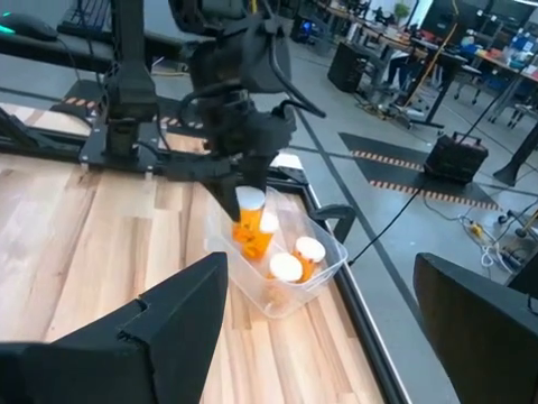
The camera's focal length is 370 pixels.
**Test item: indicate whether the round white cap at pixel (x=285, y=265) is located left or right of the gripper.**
left

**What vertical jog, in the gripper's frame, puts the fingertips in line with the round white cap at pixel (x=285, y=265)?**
19.7 centimeters down

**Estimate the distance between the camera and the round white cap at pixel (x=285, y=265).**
about 49.7 centimeters

